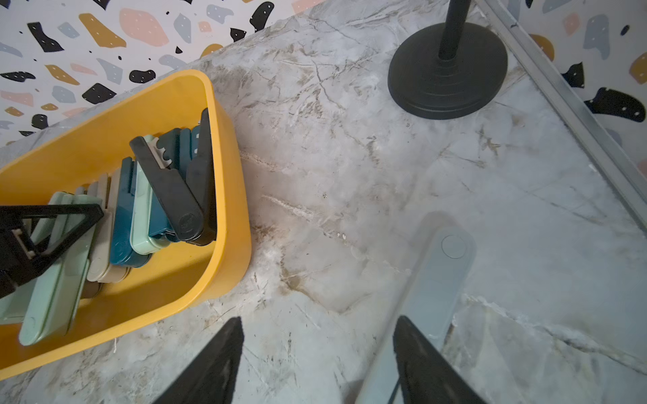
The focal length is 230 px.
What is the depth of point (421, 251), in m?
0.200
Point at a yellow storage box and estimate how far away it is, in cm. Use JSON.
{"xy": [230, 244], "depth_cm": 18.1}
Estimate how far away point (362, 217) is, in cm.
22.4
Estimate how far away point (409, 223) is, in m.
0.210
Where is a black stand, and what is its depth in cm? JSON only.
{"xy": [448, 69], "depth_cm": 23.0}
